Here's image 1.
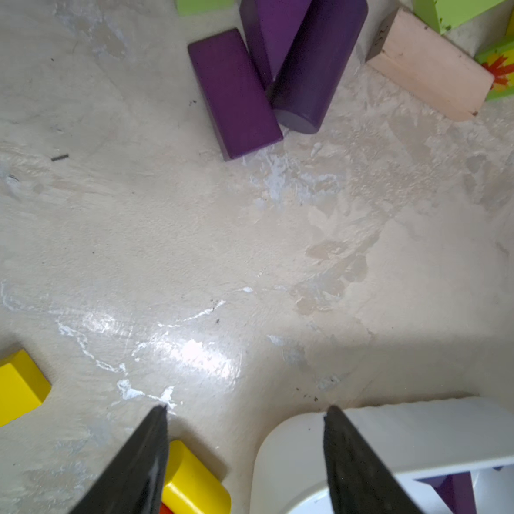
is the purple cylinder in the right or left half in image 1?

Right

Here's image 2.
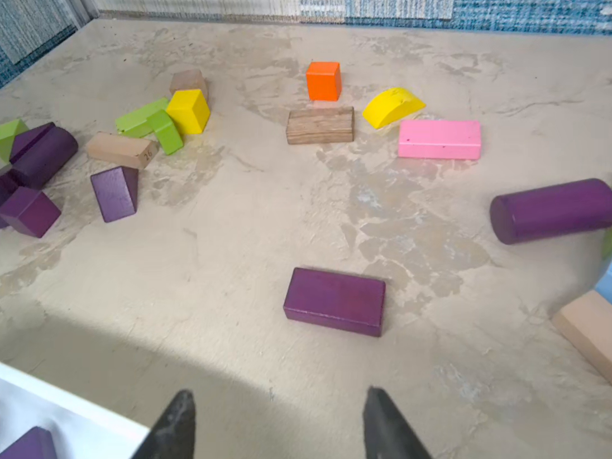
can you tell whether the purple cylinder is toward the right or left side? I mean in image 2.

Right

